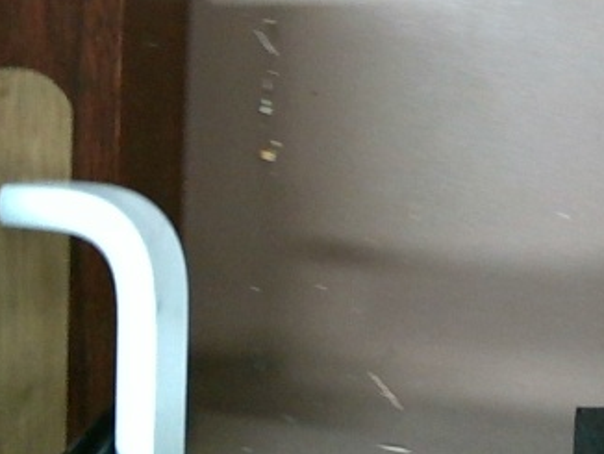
### In terms of distance to the camera, which is greater: the spot at pixel (328, 306) or the white handle at (143, 371)? Tell me briefly.
Farther: the spot at pixel (328, 306)

### The spot at pixel (430, 26): more than 530 millimeters from the lens or not? Answer yes or no.
No.

### Depth of the spot at pixel (453, 317) from the viewer, in millimetres? Tell me briefly.
Looks like 269 millimeters.

### distance from the white handle at (143, 371) to the spot at pixel (328, 306), in millimetres? Answer in a sentence.
I'd say 155 millimeters.

### Does the spot at pixel (115, 89) lie farther from the camera than the spot at pixel (571, 163)? Answer yes or no.
No.

### What's the z-distance of the spot at pixel (286, 63) from the camera, in millimetres? Tell me briefly.
Around 279 millimeters.

### Depth reading at the spot at pixel (573, 377), in millimetres? Answer in a sentence.
Its depth is about 256 millimeters.

### dist the spot at pixel (430, 26) to the spot at pixel (115, 89), in millimetres? Tell me briefly.
Around 123 millimeters.

